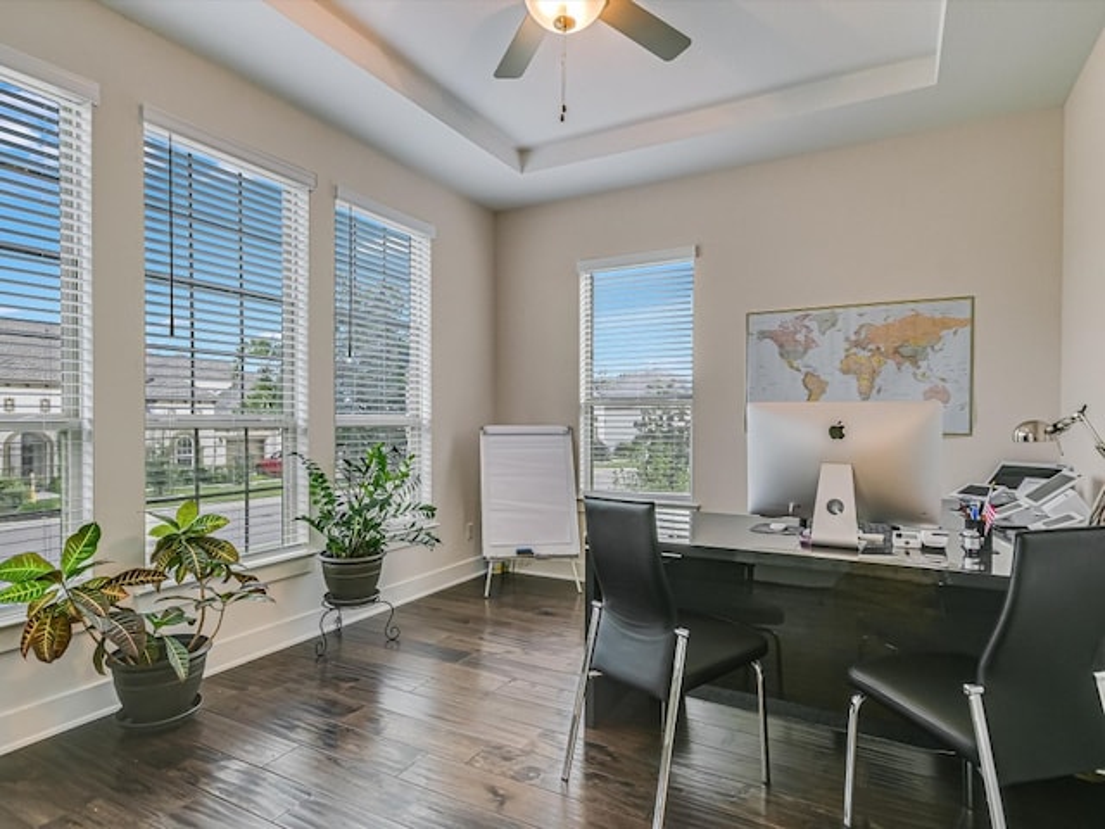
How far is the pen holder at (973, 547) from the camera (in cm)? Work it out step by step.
Opposite edges: (974, 519), (977, 570)
Physical size: about 16.9 cm
Size in pixels = sqrt((977 - 974)^2 + (570 - 519)^2) = 51 px
Focal length: about 620 px
Distance from the camera = focal length * physical size / size in pixels = 620 * 16.9 / 51 = 205.5 cm
